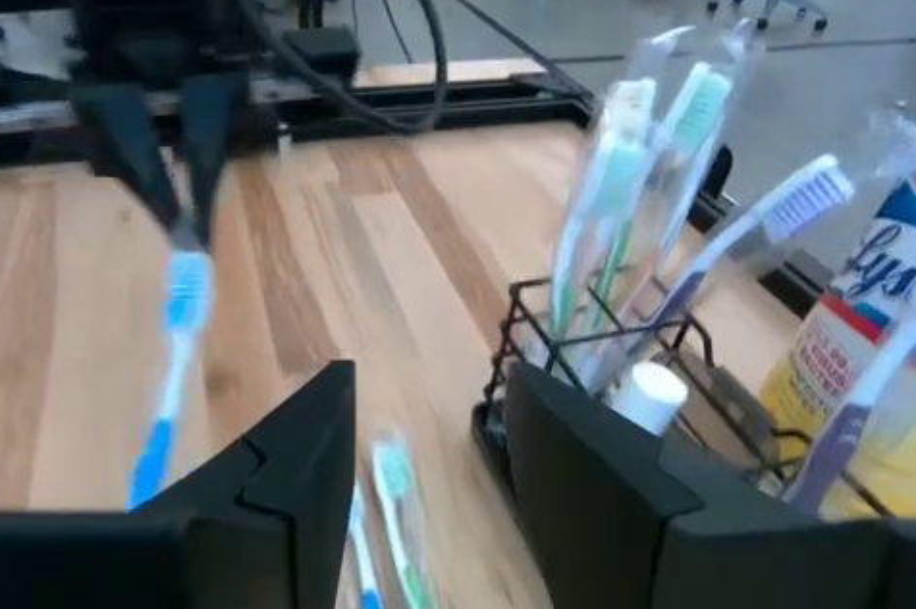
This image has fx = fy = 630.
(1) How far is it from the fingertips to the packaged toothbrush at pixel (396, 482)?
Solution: ~22 centimetres
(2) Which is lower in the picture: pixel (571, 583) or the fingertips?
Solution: pixel (571, 583)
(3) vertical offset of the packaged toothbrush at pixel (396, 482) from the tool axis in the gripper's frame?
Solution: down by 15 centimetres
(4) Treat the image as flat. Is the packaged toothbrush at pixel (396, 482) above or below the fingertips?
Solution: below
